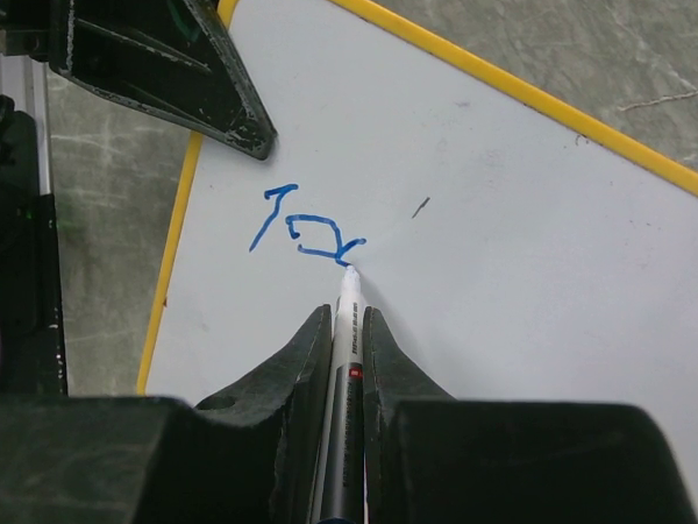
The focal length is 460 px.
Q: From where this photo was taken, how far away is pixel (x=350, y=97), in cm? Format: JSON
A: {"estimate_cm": 17.4}
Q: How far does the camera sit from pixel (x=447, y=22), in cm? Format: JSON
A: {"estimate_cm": 39.9}
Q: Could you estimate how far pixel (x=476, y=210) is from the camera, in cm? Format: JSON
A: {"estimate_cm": 17.3}
